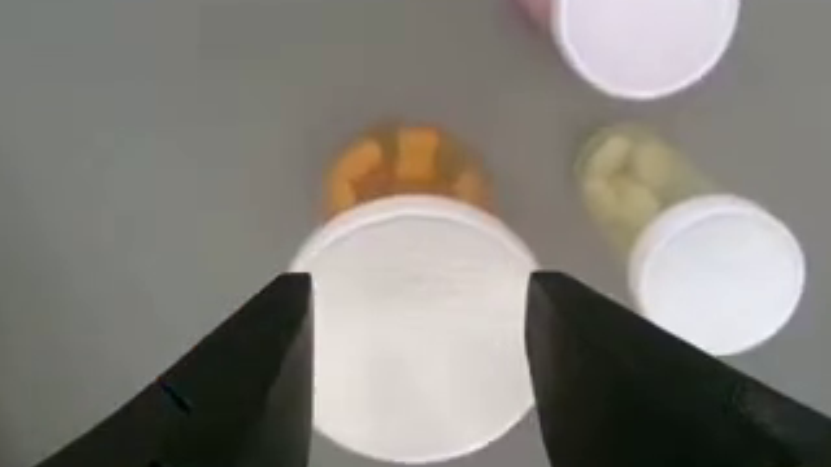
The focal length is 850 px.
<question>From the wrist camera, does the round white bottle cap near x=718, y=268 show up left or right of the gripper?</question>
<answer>right</answer>
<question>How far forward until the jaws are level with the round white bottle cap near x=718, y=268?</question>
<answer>~27 millimetres</answer>
